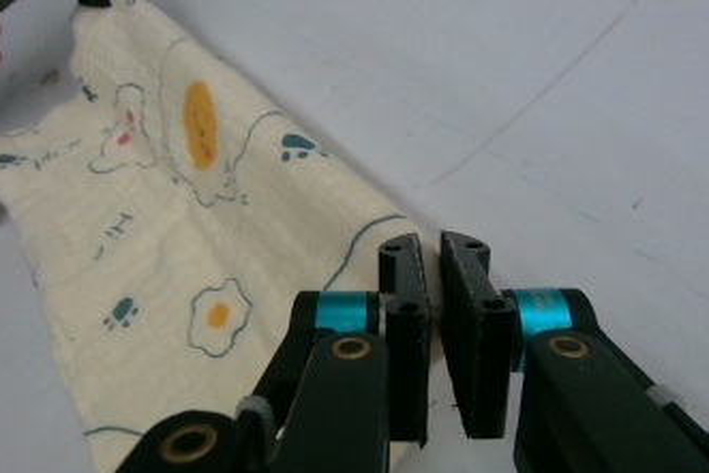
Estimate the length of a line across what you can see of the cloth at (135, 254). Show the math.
True size ≈ 13.9 cm
Opposite edges: (53, 350), (268, 101)
Size in the image = √((268 − 53)² + (350 − 101)²) = 329 px
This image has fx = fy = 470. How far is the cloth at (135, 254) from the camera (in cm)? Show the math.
Depth = focal length × true size ÷ size in the image = 470 × 13.9 ÷ 329 = 19.9 cm
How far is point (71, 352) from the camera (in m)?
0.191
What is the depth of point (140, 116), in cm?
24.6
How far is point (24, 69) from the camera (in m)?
0.344
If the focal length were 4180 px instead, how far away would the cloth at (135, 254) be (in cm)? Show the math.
Depth = focal length × true size ÷ size in the image = 4180 × 13.9 ÷ 329 = 176.6 cm
